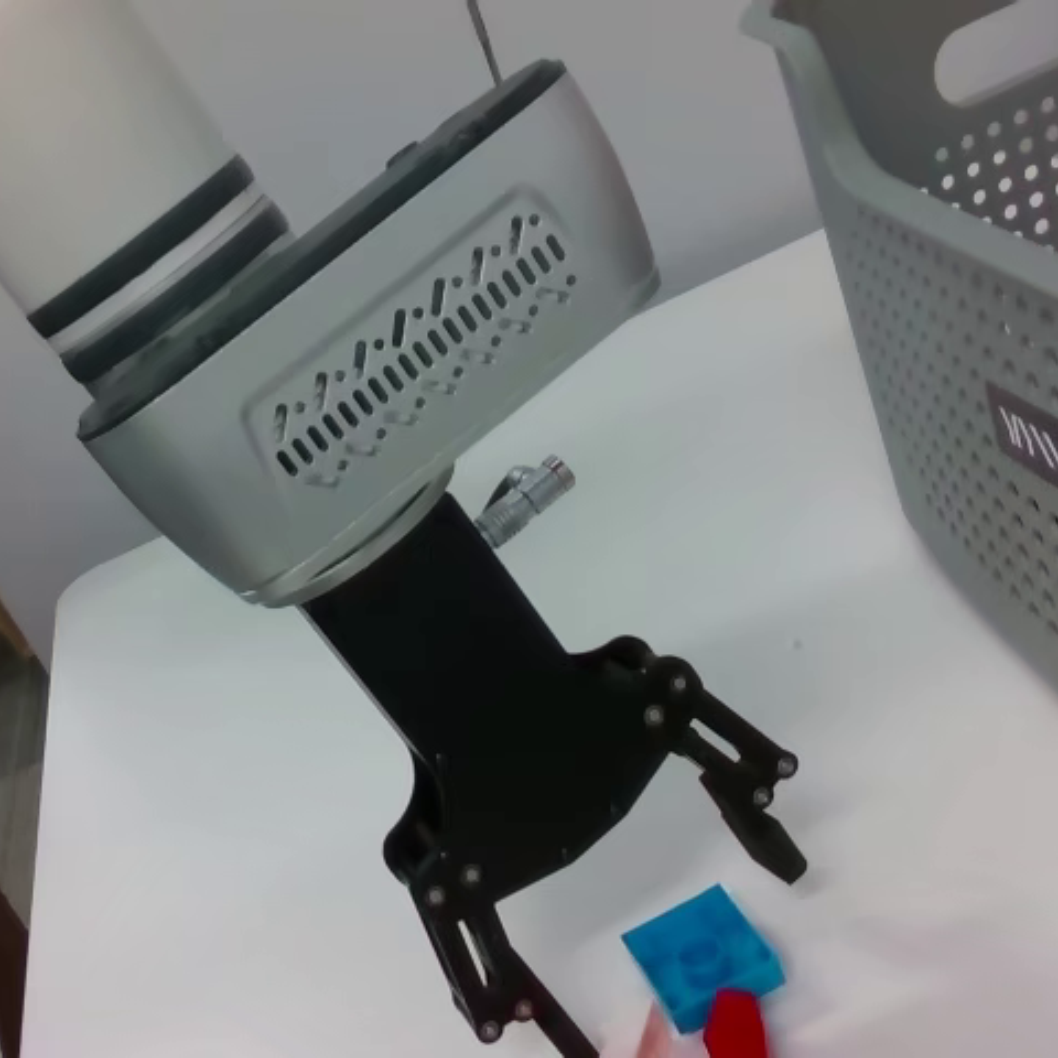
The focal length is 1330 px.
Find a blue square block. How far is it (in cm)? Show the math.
Pixel: (699, 948)
Opposite edges: (652, 987), (755, 931)
Size in the image = sqrt((755 - 652)^2 + (987 - 931)^2) = 117 px
True size ≈ 3.1 cm
Distance from the camera = focal length * true size / size in the image = 1330 * 3.1 / 117 = 35.2 cm
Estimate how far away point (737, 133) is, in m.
0.760
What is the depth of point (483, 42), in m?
0.719
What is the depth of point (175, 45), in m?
0.705
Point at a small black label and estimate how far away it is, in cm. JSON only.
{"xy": [1032, 435], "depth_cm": 33.5}
